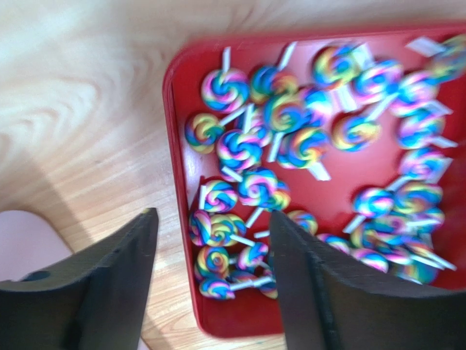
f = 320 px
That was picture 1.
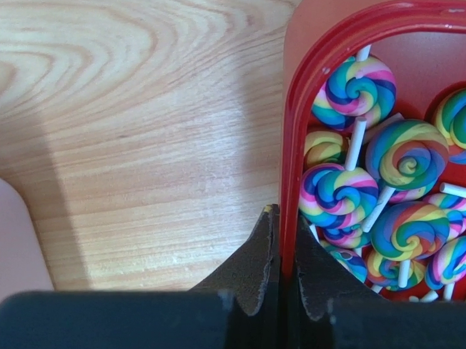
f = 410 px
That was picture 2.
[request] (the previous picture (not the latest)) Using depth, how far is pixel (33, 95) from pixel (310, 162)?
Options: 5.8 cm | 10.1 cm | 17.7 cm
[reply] 17.7 cm
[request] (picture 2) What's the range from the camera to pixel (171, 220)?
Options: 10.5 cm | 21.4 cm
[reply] 21.4 cm
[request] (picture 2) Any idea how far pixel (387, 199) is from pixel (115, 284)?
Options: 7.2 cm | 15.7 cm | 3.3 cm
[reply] 15.7 cm
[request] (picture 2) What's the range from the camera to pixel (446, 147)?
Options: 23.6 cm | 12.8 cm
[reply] 12.8 cm
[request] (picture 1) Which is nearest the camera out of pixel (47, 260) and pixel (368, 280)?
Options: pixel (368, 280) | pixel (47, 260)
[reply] pixel (368, 280)
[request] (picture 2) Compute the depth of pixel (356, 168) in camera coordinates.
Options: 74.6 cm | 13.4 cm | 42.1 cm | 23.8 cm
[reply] 13.4 cm
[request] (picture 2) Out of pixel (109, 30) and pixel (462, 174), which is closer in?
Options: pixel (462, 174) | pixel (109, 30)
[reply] pixel (462, 174)
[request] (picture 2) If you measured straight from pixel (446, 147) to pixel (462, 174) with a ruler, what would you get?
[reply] 2.0 cm.
